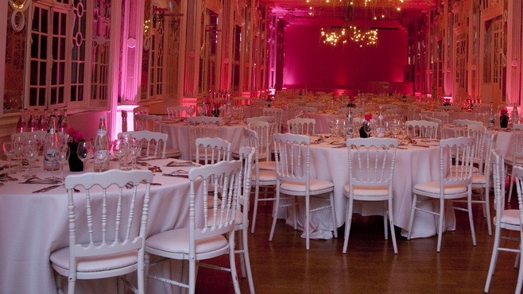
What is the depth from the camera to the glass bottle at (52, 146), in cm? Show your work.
Edges: (51, 116), (51, 170)
Real size parallel to the image plane ≈ 38.8 cm
Size in pixels = 170 − 116 = 54 px
Focal length ≈ 580 px
Distance from the camera = focal length × real size / size in pixels = 580 × 38.8 / 54 = 416.7 cm
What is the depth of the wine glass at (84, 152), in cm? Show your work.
Edges: (82, 140), (85, 165)
Real size parallel to the image plane ≈ 17.2 cm
Size in pixels = √((85 − 82)² + (165 − 140)²) = 25 px
Distance from the camera = focal length × real size / size in pixels = 580 × 17.2 / 25 = 399.0 cm
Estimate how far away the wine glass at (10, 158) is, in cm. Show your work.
Edges: (7, 141), (16, 171)
Real size parallel to the image plane ≈ 22.0 cm
Size in pixels = √((16 − 7)² + (171 − 141)²) = 31 px
Distance from the camera = focal length × real size / size in pixels = 580 × 22.0 / 31 = 411.6 cm
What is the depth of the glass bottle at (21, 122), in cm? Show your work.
Edges: (23, 109), (21, 132)
Real size parallel to the image plane ≈ 24.0 cm
Size in pixels = √((23 − 21)² + (132 − 109)²) = 23 px
Distance from the camera = focal length × real size / size in pixels = 580 × 24.0 / 23 = 605.2 cm
